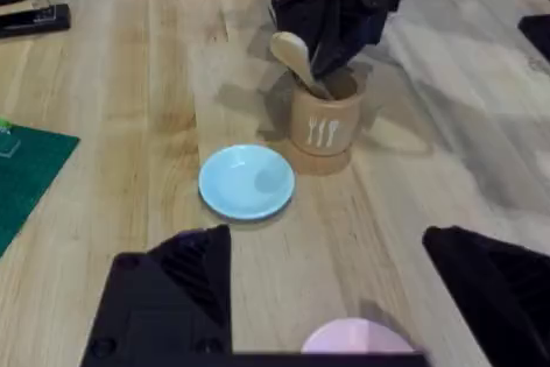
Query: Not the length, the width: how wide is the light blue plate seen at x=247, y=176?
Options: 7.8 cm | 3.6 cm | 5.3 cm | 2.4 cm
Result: 7.8 cm
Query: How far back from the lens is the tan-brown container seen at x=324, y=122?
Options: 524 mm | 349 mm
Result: 349 mm
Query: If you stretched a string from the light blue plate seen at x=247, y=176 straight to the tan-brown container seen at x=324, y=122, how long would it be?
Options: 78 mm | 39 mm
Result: 78 mm
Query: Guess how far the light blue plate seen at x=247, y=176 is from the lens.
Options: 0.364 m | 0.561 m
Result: 0.364 m
